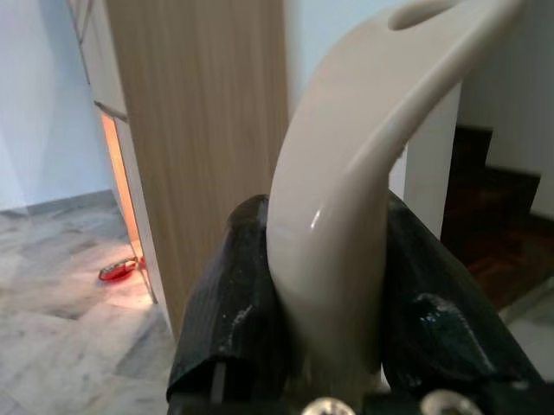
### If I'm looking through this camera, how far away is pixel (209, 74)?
Pixel (209, 74) sits about 85 centimetres away.

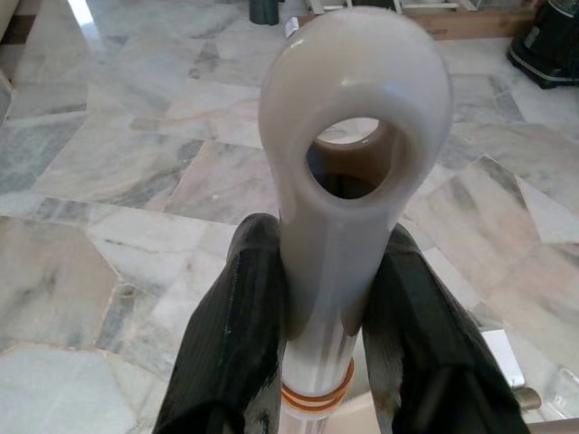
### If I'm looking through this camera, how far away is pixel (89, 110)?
Pixel (89, 110) sits about 117 centimetres away.

